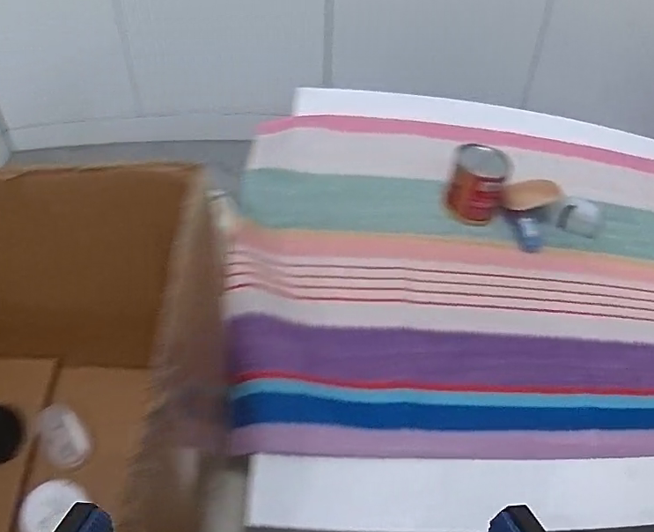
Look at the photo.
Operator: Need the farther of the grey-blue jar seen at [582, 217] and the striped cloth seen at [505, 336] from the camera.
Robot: the grey-blue jar
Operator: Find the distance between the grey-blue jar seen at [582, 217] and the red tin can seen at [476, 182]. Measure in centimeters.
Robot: 12.1 cm
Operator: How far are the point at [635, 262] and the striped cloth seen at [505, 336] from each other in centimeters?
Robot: 20.3 cm
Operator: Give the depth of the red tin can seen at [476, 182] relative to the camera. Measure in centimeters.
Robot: 48.7 cm
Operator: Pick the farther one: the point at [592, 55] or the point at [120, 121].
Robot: the point at [120, 121]
